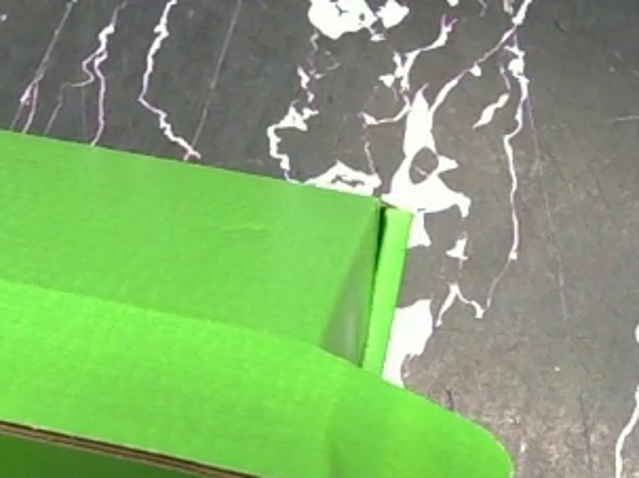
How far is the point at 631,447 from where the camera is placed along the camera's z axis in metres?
0.203

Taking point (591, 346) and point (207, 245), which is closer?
point (207, 245)

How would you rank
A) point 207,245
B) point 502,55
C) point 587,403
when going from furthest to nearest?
point 502,55
point 587,403
point 207,245

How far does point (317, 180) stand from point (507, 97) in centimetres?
5.2

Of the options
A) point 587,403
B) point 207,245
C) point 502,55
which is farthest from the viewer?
point 502,55

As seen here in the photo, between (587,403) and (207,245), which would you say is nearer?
(207,245)

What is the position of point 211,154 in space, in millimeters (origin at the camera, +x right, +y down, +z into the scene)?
(-25, -20, 224)

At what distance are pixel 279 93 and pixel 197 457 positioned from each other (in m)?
0.151

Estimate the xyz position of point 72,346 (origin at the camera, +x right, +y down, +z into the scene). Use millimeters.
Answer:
(-25, 11, 94)

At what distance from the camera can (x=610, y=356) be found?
8.24 inches

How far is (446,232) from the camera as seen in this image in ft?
0.715

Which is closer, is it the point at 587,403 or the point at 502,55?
the point at 587,403

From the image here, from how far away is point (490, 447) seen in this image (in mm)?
96

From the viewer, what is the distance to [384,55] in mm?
231

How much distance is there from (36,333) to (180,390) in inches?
0.62

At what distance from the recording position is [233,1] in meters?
0.236

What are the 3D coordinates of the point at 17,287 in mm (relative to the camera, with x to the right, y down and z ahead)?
(-31, 5, 97)

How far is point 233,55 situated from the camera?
0.231 m

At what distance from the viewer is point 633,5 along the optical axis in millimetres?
236

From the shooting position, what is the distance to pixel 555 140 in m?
0.225

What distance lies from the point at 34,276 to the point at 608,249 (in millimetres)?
154

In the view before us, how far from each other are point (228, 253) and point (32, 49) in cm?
12.8

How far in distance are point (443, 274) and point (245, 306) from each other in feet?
0.380
